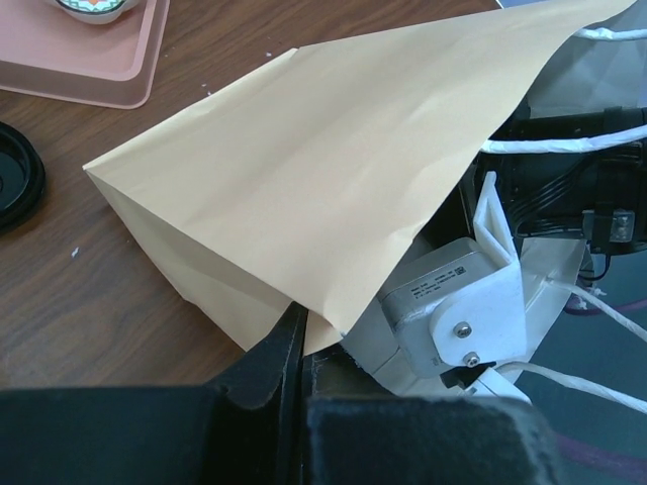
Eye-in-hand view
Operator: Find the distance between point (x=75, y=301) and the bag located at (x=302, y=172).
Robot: 26.1 cm
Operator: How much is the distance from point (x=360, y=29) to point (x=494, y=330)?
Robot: 45.5 cm
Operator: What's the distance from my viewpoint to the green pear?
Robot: The camera can't see the green pear from here.
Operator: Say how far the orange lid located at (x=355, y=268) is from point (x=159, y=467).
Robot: This photo doesn't show any orange lid.
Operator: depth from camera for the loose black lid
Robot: 30.2 cm
